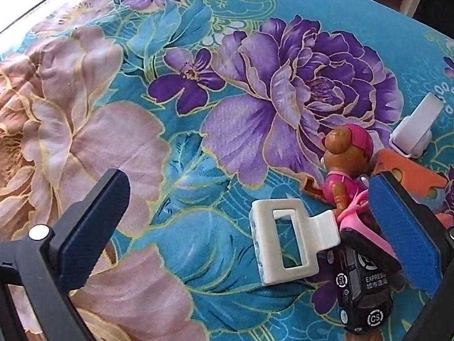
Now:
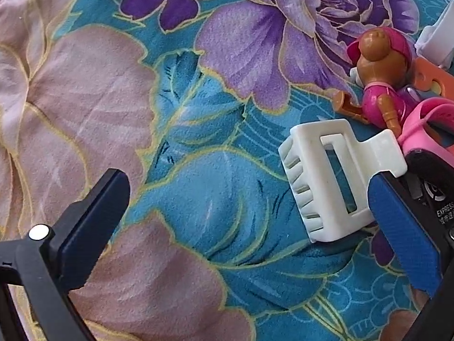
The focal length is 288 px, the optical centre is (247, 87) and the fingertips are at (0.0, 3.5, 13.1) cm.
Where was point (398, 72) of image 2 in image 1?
[357, 163]
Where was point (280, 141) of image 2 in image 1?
[251, 209]
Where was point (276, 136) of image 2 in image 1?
[250, 205]
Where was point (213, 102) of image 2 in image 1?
[207, 174]
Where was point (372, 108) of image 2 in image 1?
[329, 192]
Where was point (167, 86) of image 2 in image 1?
[176, 158]
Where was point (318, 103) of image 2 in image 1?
[288, 183]
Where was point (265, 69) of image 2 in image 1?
[251, 153]
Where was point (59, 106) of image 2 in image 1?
[94, 160]
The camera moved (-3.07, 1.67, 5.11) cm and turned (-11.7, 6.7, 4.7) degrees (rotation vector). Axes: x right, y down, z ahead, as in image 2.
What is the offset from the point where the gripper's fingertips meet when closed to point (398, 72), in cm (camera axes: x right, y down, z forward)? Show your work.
In image 1: (357, 163)
Lens distortion: too large to triangulate
Depth by eye ≈ 14.8 cm
Right of the camera ≈ 8.6 cm
Down from the camera ≈ -0.9 cm
From the fingertips = (right, down, depth) − fingertips = (8.6, -0.9, 14.8) − (0.0, 3.5, 13.1) = (8.6, -4.4, 1.7) cm
Between the fingers? no
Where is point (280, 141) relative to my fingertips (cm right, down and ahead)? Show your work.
In image 1: (251, 209)
Lens distortion: small
Corrected for the turn = (251, 209) rotated by (11.7, -6.7, -4.7) degrees = (225, 145)
Parallax in x = 225 − 280 = -55 px
Pixels from centre = 225 − 247 = -22 px
Depth = (focal length × move right − pixels from centre × move ahead) / parallax = (288 × (-3.07) − (-22) × 5.11) / (-55) = (-884.16 − (-112.42)) / (-55) = -771.74 / (-55) = 14.0 cm
Right of the camera = (x − centre x) × depth / focal length = (280 − 247) × 14.0 / 288 = 1.6 cm
Down from the camera = (y − centre y) × depth / focal length = (141 − 87) × 14.0 / 288 = 2.6 cm
From the fingertips = (right, down, depth) − fingertips = (1.6, 2.6, 14.0) − (0.0, 3.5, 13.1) = (1.6, -0.9, 0.9) cm
Between the fingers? maybe
